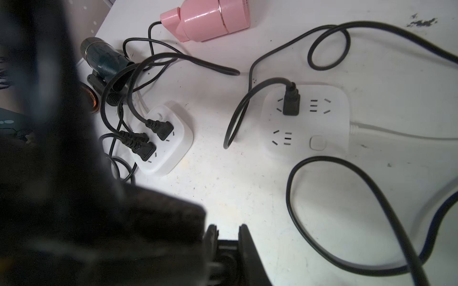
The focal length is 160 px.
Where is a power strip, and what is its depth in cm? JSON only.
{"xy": [306, 135], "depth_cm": 18.7}
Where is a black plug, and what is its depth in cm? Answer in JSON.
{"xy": [291, 100], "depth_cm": 18.2}
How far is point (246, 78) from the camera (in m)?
0.275
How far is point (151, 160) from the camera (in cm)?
25.3
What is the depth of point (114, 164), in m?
0.313
